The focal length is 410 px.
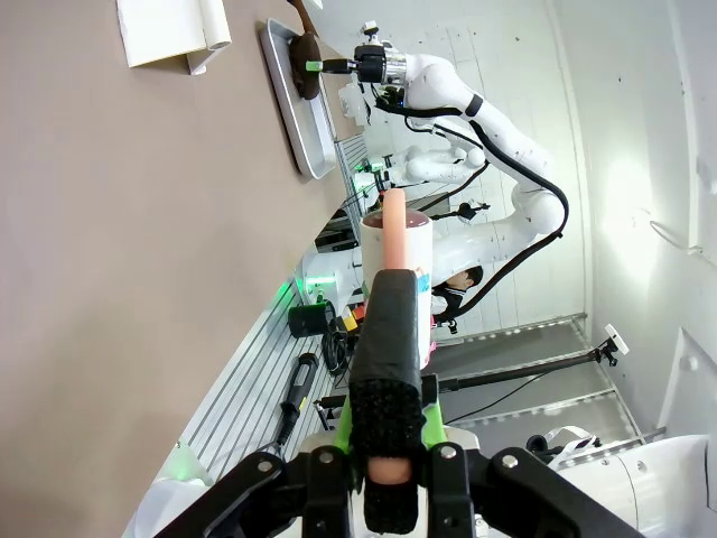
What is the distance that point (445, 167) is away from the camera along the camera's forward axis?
2.27 meters

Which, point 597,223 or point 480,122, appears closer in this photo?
point 480,122

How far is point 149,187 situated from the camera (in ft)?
1.15

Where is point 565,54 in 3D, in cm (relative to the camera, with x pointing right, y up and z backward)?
(194.5, 207.8, -308.1)

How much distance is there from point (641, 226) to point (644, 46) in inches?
53.96

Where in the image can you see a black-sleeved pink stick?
(387, 337)

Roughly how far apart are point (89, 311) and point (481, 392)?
153.48 inches

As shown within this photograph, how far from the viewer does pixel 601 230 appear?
3.40 m

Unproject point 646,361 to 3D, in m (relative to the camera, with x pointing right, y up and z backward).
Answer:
(2.377, -0.713, -2.704)

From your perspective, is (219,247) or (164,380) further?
(219,247)

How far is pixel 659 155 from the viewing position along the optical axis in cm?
209.1

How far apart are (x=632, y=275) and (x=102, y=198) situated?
3.61 metres

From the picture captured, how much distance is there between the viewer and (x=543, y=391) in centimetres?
349.5

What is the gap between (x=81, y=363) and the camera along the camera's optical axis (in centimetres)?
24.0

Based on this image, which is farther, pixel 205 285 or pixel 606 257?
pixel 606 257

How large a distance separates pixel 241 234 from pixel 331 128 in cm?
69.8

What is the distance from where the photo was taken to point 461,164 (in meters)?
2.30

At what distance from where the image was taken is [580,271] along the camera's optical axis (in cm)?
396.8
